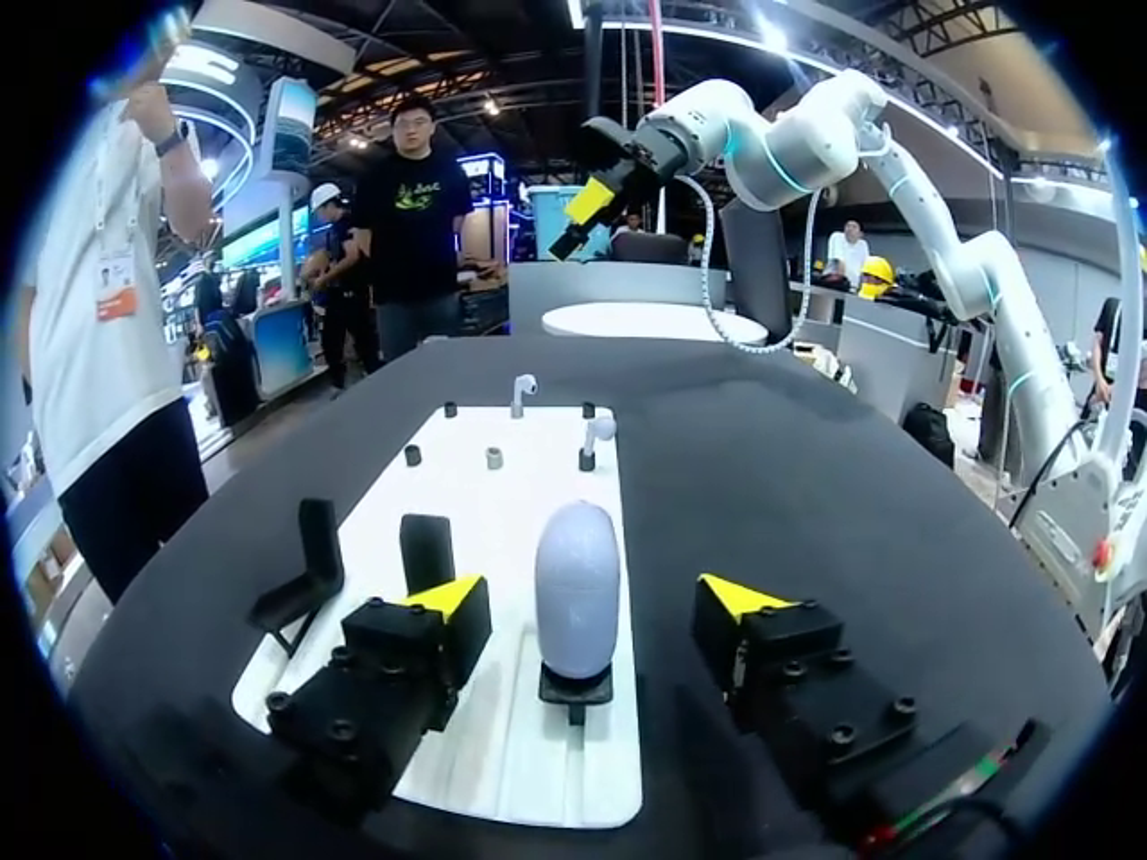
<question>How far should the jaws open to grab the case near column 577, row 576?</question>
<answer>0.9in.</answer>
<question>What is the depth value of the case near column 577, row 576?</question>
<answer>3.6in.</answer>
